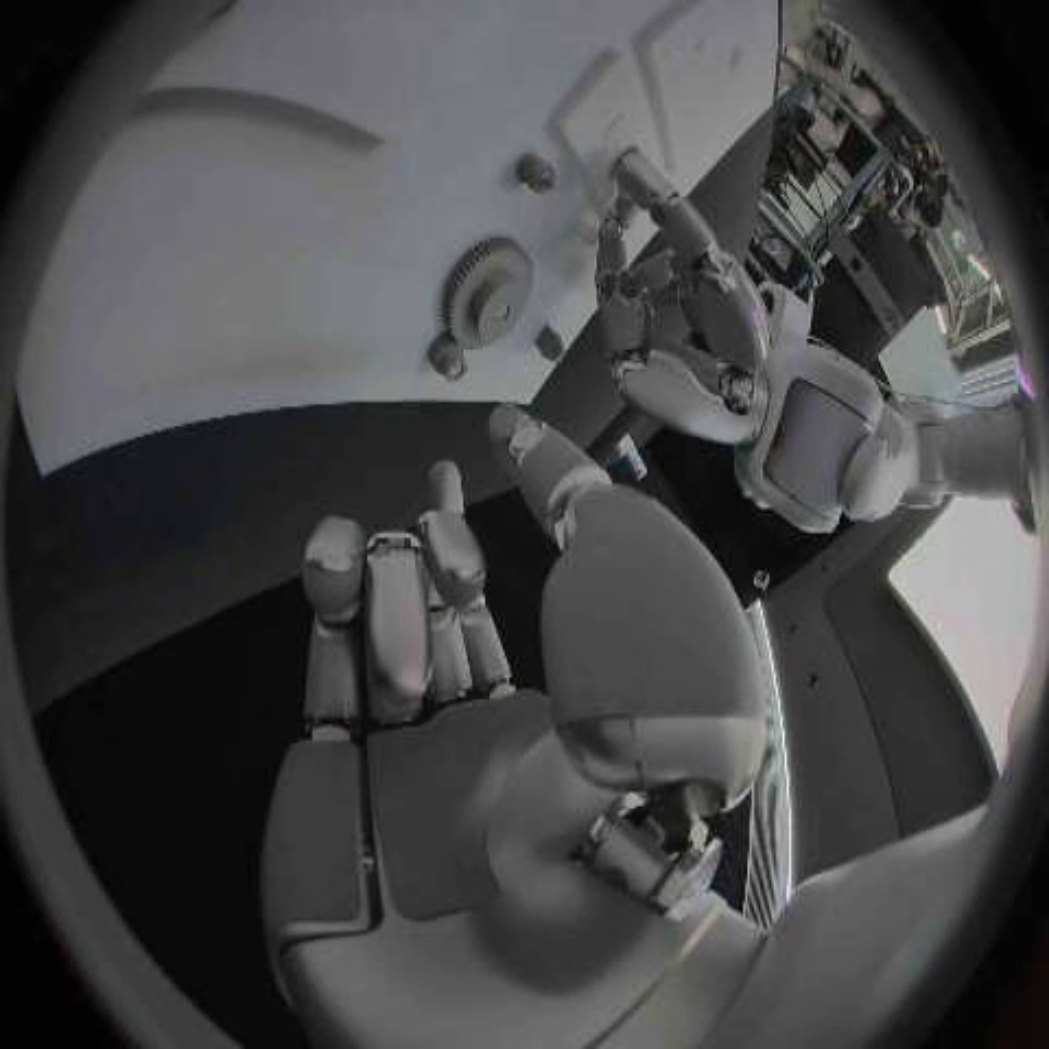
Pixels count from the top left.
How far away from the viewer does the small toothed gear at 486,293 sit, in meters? Somewhere near 0.141m.
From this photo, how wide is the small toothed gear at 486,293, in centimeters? Close to 5.8cm.
